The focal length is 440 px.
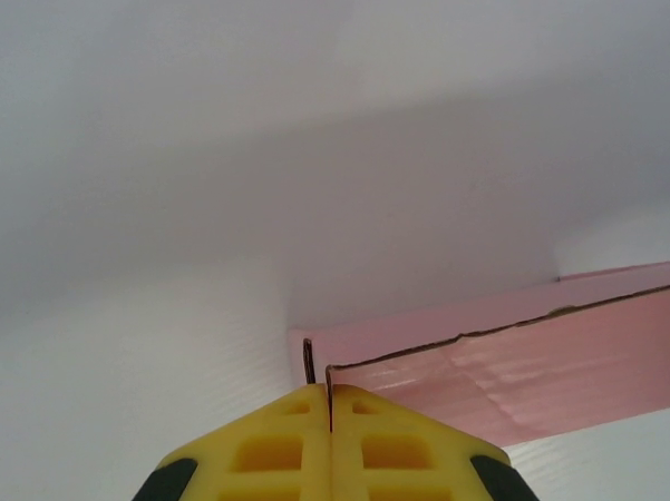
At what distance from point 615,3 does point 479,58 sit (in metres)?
0.10

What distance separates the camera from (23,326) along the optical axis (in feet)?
0.66

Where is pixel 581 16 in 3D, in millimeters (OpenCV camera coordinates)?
(149, -142, 261)

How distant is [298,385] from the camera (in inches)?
8.44

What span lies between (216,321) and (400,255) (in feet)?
0.32

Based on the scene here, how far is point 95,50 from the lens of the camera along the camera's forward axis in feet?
0.72

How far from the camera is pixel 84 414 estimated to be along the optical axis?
0.20m

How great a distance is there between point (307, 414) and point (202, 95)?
0.631 ft

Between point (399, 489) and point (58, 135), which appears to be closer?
point (399, 489)

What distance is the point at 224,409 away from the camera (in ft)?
0.69

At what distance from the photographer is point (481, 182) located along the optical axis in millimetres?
240

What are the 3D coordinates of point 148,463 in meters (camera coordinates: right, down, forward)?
(-0.087, 0.099, 0.202)

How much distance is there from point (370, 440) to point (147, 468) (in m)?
0.17

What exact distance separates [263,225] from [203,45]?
10.1 centimetres

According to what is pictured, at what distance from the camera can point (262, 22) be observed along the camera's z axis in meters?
0.23

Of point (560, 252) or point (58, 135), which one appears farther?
point (560, 252)

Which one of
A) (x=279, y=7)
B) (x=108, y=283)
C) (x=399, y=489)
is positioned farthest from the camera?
(x=279, y=7)

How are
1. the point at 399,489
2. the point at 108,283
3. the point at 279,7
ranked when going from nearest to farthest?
the point at 399,489
the point at 108,283
the point at 279,7

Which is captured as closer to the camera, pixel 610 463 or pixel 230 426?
pixel 230 426

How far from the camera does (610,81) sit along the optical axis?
0.850 ft

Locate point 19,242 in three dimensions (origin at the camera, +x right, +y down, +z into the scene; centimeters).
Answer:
(-15.0, -0.4, 20.4)

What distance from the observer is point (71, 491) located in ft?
0.64

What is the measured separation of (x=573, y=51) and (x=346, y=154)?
0.505 feet
